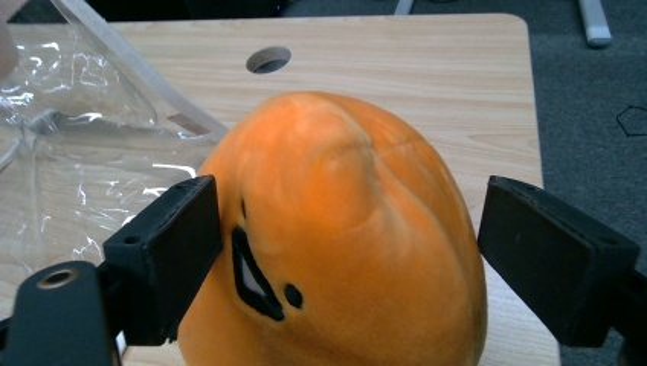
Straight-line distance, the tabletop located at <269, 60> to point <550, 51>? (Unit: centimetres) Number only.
129.1
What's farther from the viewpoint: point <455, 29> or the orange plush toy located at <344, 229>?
point <455, 29>
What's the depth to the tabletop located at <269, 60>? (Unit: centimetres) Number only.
35.9
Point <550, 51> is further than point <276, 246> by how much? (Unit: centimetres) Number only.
114.0
